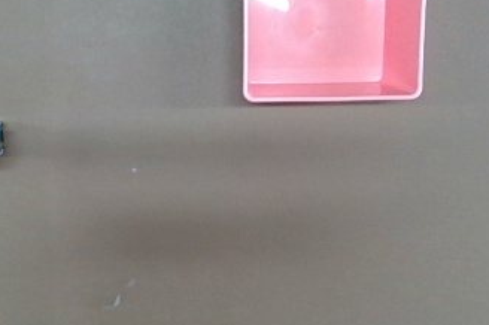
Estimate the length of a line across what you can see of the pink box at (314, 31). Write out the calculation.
Physical size ≈ 15.3 cm
Opposite edges: (244, 33), (426, 30)
Size in the image = √((426 - 244)² + (33 - 30)²) = 182 px
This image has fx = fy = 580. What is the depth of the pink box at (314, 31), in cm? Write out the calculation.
Distance = focal length · physical size / size in the image = 580 · 15.3 / 182 = 48.8 cm
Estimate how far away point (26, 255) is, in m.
0.568
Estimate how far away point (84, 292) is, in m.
0.574
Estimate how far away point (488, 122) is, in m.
0.537
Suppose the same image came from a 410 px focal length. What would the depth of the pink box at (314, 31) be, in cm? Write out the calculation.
Distance = focal length · physical size / size in the image = 410 · 15.3 / 182 = 34.5 cm
